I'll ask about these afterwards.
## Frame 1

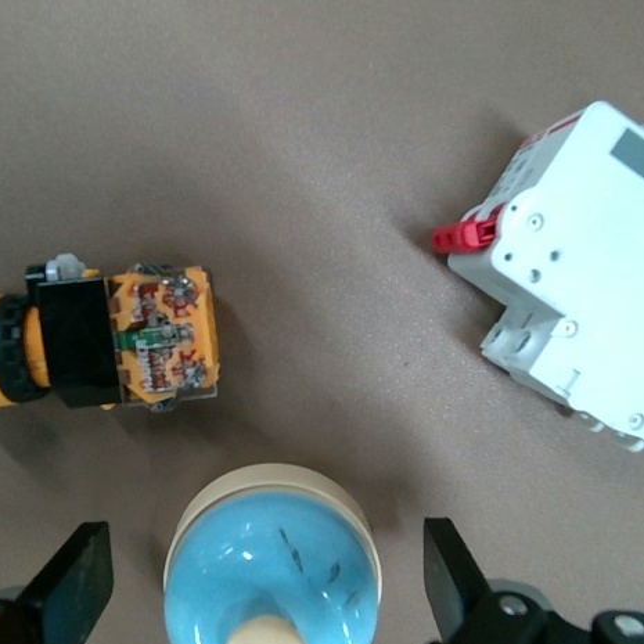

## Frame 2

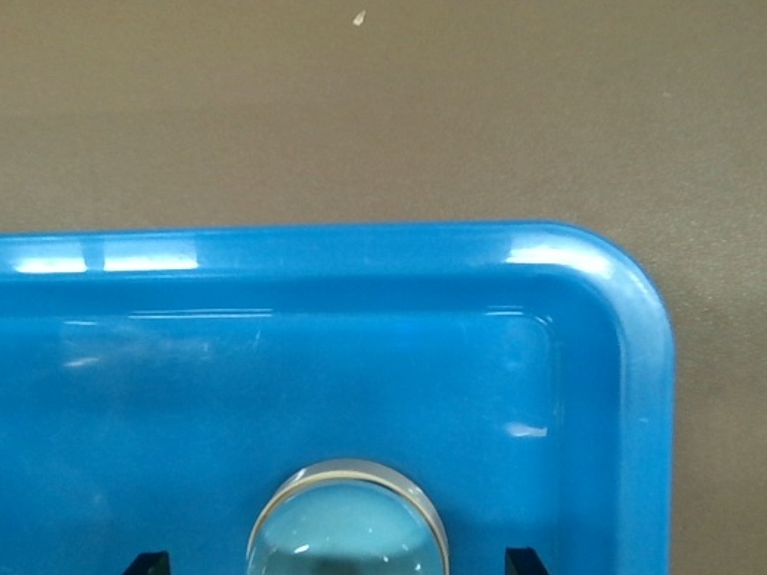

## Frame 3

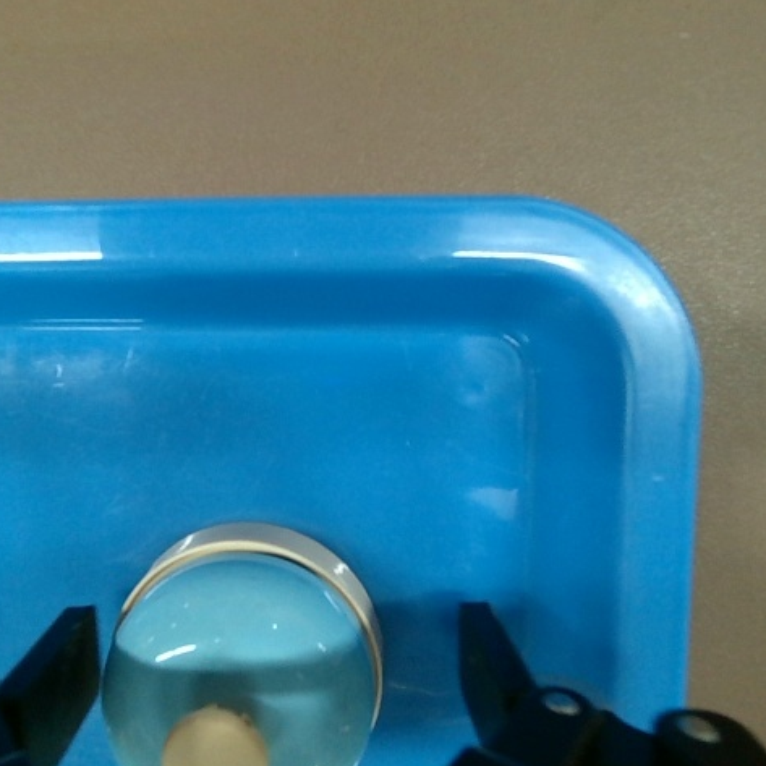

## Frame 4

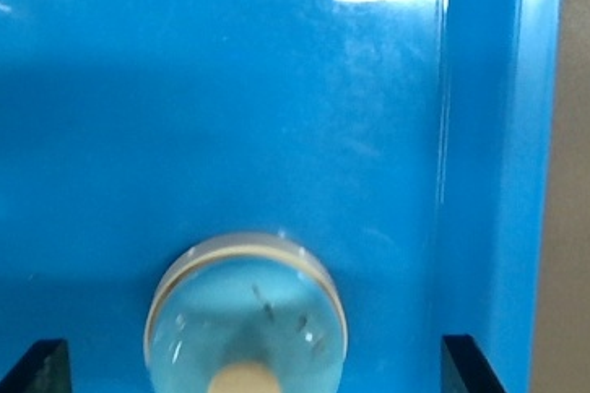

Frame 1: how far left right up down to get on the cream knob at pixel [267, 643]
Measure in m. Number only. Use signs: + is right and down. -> [0.002, 0.009]
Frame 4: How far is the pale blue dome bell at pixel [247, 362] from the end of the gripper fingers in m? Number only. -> 0.011
